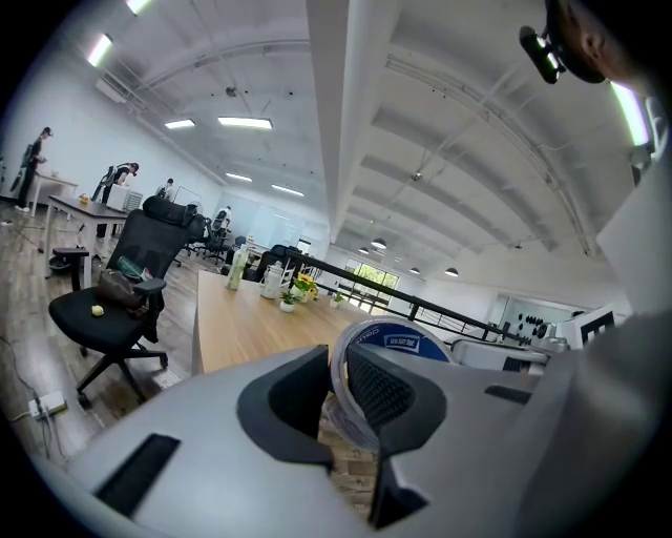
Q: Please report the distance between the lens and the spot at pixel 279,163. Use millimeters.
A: About 4327 mm
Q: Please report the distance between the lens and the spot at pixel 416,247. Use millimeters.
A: About 5990 mm
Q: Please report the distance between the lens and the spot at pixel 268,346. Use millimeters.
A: About 398 mm
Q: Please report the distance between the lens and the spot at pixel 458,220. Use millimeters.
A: About 3818 mm
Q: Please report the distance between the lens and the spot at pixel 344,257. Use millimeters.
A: About 6204 mm
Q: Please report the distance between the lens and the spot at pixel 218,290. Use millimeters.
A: About 580 mm
